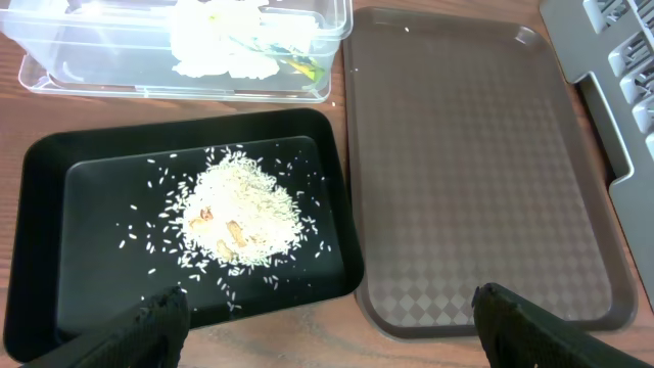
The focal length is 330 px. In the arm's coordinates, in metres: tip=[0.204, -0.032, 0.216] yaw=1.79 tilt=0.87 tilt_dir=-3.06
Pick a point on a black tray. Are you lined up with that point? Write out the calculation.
Black tray: at (46, 225)
Going straight down, the gripper lands at: (288, 317)
Offset right in the picture: about -0.214 m
Offset up in the picture: about 0.071 m
Picture right, in the arm's axes = (cos(yaw), sin(yaw)) = (cos(1.79), sin(1.79)) = (-0.217, 0.976)
Picture up, in the arm's axes = (-sin(yaw), cos(yaw)) = (-0.976, -0.217)
Move = offset right * picture right + offset up * picture up = -0.214 * (-0.217, 0.976) + 0.071 * (-0.976, -0.217) = (-0.023, -0.224) m
New position = tip + move = (0.204, -0.032) + (-0.023, -0.224) = (0.181, -0.256) m
Distance to move = sqrt((-0.023)^2 + (-0.224)^2) = 0.225 m
Lined up (within 0.02 m)? 0.225 >= 0.02, so no
